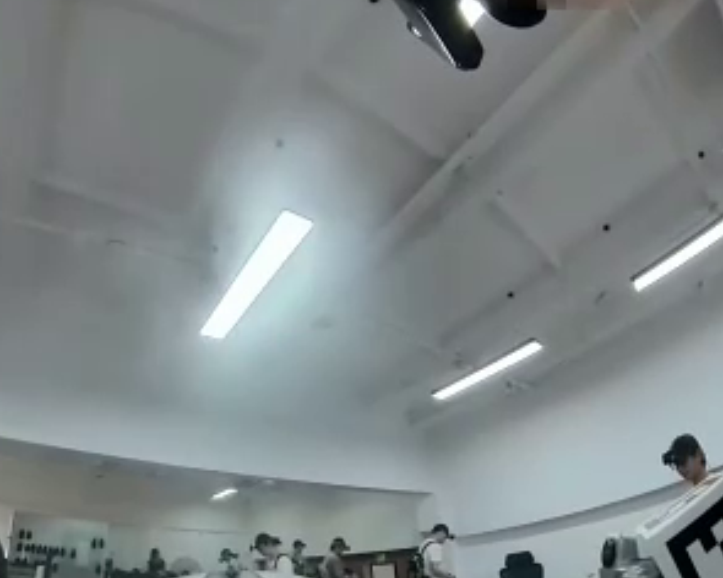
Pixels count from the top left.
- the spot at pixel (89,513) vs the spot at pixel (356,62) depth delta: 1.2 m.
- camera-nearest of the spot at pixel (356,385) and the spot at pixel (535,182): The spot at pixel (535,182).
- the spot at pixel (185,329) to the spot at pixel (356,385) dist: 2.4 m.
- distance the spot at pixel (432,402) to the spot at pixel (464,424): 0.6 m.
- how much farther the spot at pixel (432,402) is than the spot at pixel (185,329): 1.8 m.
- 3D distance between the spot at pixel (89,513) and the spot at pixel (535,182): 6.3 m.
